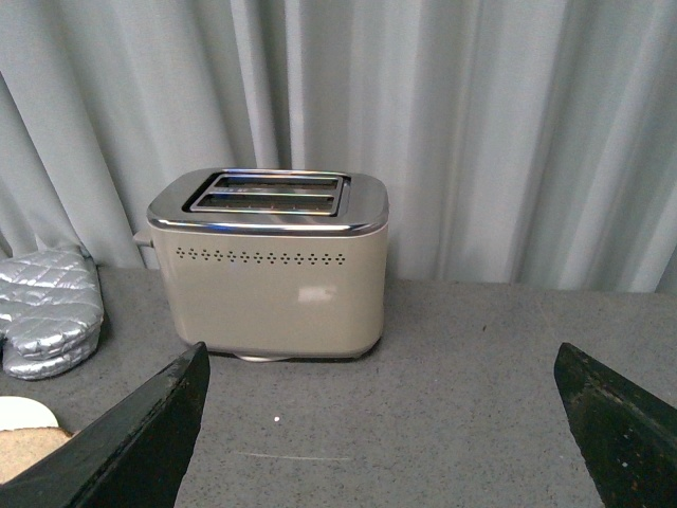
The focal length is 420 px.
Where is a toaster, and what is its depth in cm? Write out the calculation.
Position in the image: (271, 254)
Opposite edges: (158, 262), (384, 268)
Size in the image = sqrt((384 - 158)^2 + (268 - 262)^2) = 226 px
Physical size ≈ 23.5 cm
Distance from the camera = focal length * physical size / size in the image = 420 * 23.5 / 226 = 43.7 cm
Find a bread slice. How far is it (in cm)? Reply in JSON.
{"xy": [24, 447], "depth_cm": 39.0}
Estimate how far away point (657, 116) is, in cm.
52.3
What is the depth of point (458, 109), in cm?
55.7
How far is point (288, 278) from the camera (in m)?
0.42
